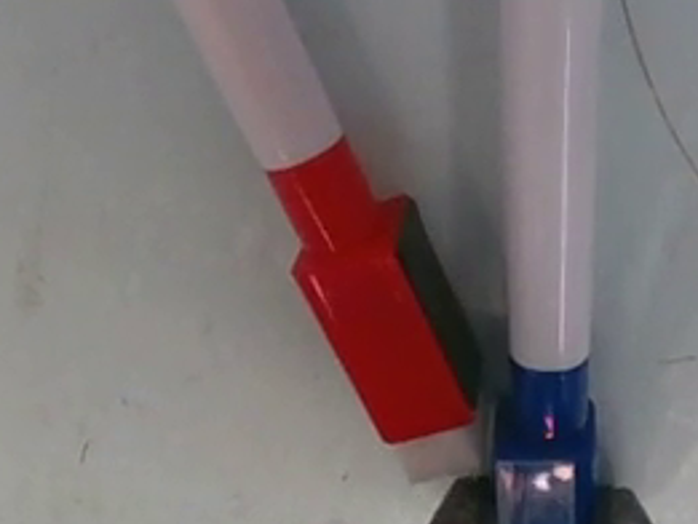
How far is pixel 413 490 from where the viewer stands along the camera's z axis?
0.15 m

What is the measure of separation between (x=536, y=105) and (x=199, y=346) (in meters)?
0.05

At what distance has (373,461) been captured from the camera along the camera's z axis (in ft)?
0.49

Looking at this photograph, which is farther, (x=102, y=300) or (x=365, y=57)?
(x=102, y=300)

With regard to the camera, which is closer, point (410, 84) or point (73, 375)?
point (410, 84)

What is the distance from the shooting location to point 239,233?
0.13 meters

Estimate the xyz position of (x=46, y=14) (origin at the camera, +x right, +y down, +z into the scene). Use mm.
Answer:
(-29, -24, 125)

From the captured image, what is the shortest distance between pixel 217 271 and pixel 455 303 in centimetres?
2.8

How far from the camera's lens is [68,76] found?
128 mm

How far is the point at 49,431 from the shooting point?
0.15 meters

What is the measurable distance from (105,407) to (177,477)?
0.044 feet

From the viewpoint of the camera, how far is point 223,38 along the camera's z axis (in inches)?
4.50

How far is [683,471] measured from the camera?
14.1 centimetres

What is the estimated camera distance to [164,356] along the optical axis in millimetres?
145

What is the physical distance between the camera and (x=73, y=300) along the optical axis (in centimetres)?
14.3

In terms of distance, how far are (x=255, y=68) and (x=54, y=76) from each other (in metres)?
0.03

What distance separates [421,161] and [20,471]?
7.1 cm

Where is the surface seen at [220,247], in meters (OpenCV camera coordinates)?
(-0.014, -0.001, 0.135)

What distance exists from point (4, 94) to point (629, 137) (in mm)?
65

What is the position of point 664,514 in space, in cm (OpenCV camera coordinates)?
(4.2, 3.3, 14.5)
